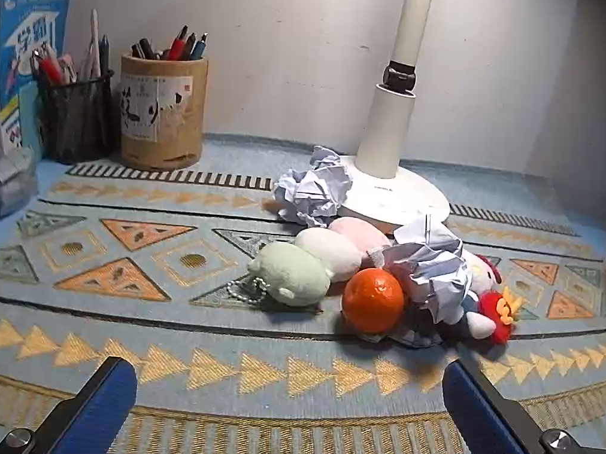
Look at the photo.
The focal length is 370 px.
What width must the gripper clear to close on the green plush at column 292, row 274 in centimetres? 5.0 cm.
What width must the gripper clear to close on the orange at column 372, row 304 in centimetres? 3.6 cm.
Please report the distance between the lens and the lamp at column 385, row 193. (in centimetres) 37.1 cm.
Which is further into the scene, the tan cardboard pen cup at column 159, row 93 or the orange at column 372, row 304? The tan cardboard pen cup.
